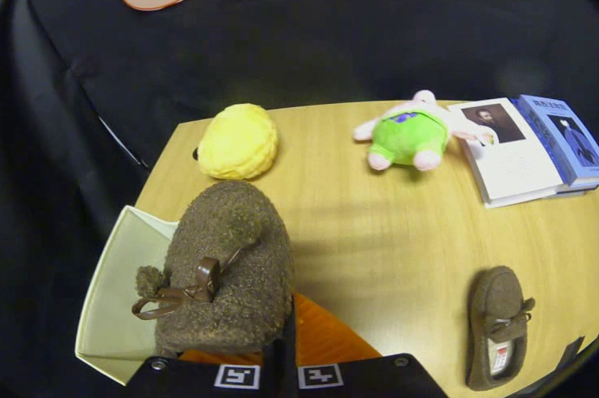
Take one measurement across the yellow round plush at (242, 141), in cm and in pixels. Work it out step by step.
Physical span ≈ 14.4 cm
Opposite edges: (200, 140), (278, 143)
Span in the image = √((278 − 200)² + (143 − 140)²) = 78 px
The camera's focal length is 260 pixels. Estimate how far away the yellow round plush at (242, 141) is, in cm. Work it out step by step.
Distance from the camera = focal length × physical span / span in the image = 260 × 14.4 / 78 = 48.0 cm
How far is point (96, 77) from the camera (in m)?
0.65
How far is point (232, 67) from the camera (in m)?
0.62
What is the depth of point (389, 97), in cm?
60.7
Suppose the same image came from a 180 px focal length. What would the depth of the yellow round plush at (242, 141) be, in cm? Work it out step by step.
Distance from the camera = focal length × physical span / span in the image = 180 × 14.4 / 78 = 33.2 cm
